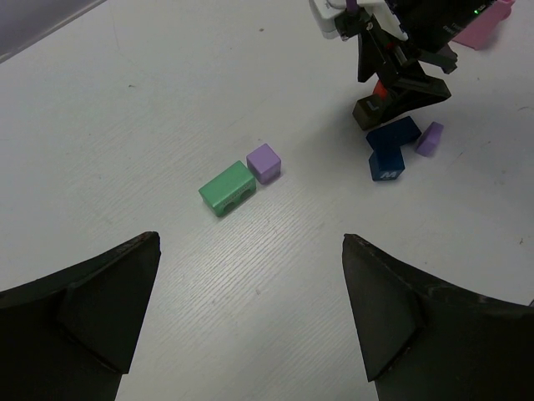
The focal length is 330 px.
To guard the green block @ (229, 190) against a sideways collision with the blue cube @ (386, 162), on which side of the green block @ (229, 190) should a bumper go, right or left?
right
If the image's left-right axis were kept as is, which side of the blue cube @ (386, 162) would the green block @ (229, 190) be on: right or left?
left
